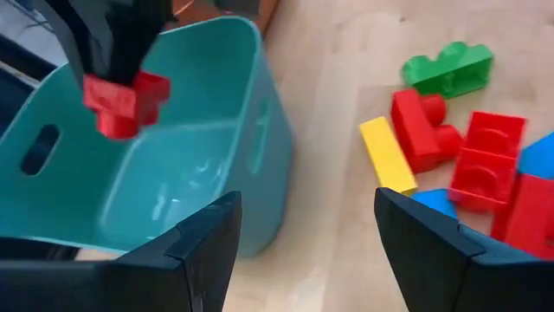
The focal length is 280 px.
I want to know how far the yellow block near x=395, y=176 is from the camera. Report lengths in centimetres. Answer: 21.9 cm.
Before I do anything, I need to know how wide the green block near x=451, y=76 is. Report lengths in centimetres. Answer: 4.2 cm.
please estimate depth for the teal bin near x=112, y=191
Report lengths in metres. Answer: 0.354 m.
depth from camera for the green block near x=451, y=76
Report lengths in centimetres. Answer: 22.9 cm.
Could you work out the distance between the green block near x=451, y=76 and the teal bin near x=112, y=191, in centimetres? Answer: 39.0 cm.
